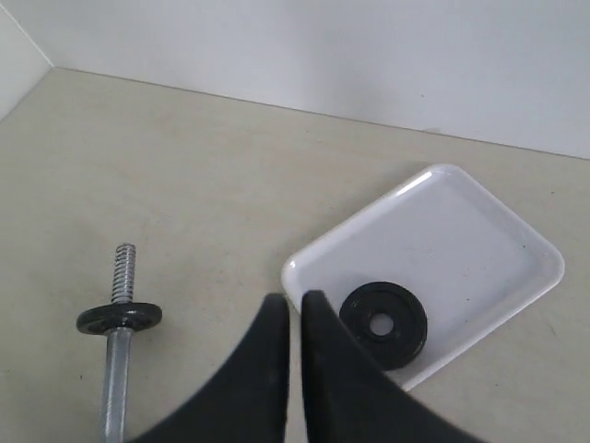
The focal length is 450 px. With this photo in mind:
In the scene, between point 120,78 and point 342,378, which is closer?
point 342,378

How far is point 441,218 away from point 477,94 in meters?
0.15

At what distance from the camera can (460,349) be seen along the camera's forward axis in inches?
18.12

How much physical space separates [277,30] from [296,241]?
280 mm

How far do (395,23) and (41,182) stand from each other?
0.64 meters

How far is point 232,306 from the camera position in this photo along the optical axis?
56.1 centimetres

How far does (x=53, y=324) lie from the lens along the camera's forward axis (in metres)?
0.62

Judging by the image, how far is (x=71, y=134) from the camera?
0.86 metres

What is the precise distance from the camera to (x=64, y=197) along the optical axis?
0.76 meters

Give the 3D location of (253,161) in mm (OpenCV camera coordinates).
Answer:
(-62, -63, 700)

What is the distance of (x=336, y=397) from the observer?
0.232ft

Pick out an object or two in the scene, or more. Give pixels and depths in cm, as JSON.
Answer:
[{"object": "flat round black plate", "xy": [383, 325], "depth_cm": 49.5}]

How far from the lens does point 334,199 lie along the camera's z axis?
619mm

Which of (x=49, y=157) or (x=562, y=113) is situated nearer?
(x=562, y=113)

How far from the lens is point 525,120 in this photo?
545 mm

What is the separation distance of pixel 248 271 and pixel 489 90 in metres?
0.36

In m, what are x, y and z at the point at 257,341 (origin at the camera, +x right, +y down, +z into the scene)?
(-0.007, 0.028, 0.090)

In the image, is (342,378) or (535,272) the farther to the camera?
(535,272)
